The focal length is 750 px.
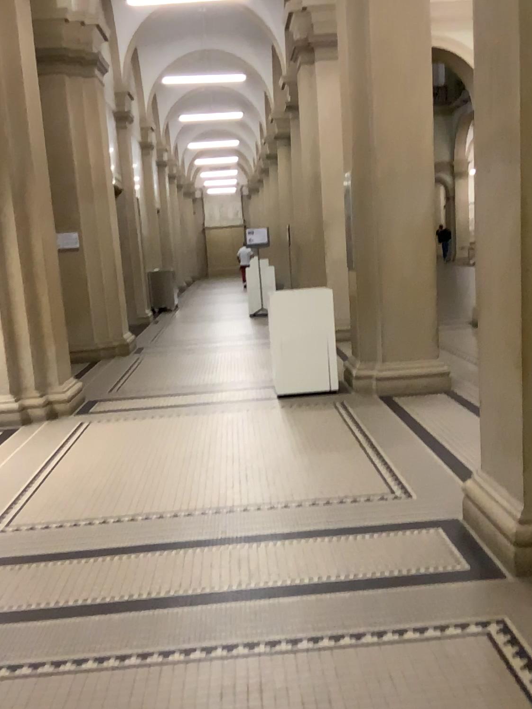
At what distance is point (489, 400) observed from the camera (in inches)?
142

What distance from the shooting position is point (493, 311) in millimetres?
3458

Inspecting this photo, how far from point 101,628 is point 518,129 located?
8.65 ft

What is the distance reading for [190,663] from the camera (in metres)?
2.70

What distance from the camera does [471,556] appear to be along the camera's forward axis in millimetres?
3426

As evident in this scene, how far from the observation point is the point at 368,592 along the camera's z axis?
3143 millimetres

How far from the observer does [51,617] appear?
3.12 m

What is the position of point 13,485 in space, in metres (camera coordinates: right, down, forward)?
(-1.65, 0.86, 4.91)

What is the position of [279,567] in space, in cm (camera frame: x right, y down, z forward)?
(6, 98, 345)

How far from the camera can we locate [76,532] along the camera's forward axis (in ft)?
13.3

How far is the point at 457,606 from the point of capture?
2.97 metres

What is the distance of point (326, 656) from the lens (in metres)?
2.68

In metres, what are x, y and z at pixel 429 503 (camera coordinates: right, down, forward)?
(0.90, 0.82, 4.13)
